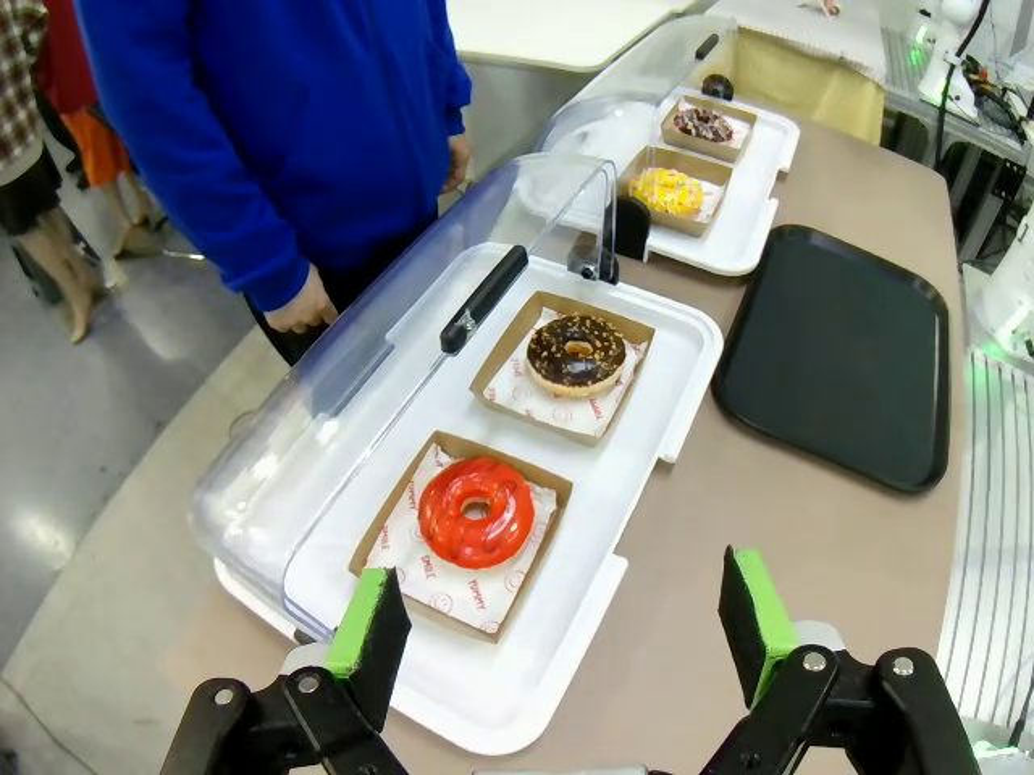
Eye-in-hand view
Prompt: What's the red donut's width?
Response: 88 millimeters

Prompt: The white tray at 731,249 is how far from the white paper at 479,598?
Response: 499 millimeters

